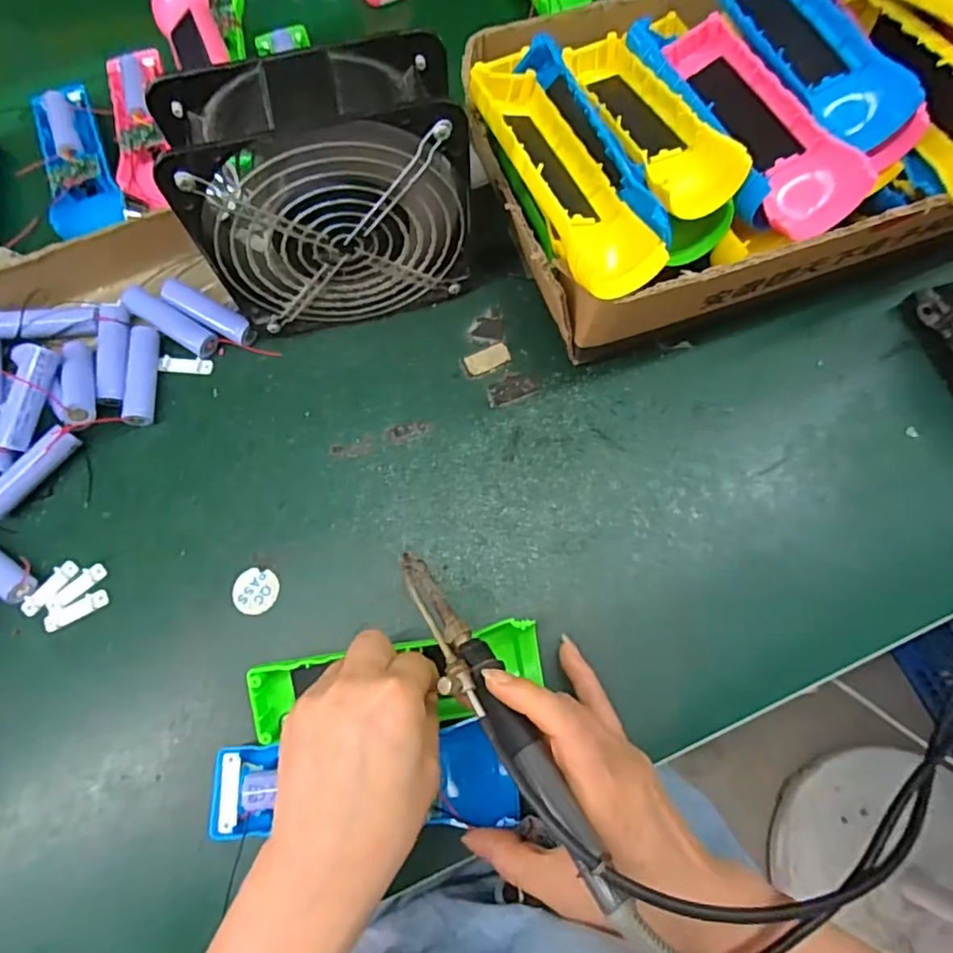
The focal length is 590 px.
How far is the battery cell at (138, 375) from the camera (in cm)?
38.8
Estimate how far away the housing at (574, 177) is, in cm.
32.2
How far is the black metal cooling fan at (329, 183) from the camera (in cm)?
34.1
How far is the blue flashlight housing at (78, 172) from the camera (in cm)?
44.2
